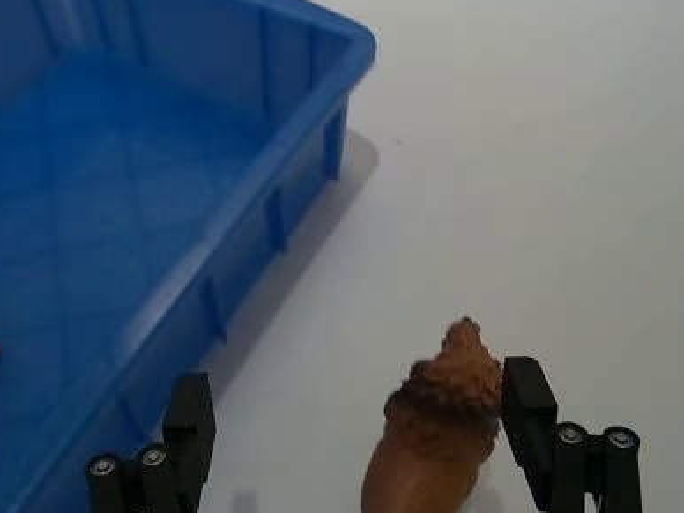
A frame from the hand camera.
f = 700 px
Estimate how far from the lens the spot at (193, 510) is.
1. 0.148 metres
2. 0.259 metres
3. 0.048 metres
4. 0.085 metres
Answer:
1. 0.148 metres
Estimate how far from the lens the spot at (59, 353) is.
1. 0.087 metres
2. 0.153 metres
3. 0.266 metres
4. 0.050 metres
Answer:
3. 0.266 metres
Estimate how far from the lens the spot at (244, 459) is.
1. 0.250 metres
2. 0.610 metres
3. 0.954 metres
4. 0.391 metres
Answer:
1. 0.250 metres
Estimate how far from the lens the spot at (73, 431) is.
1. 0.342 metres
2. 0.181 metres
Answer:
2. 0.181 metres
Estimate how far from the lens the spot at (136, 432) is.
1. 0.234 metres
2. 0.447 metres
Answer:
1. 0.234 metres
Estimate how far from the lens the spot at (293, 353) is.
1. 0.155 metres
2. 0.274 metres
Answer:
2. 0.274 metres
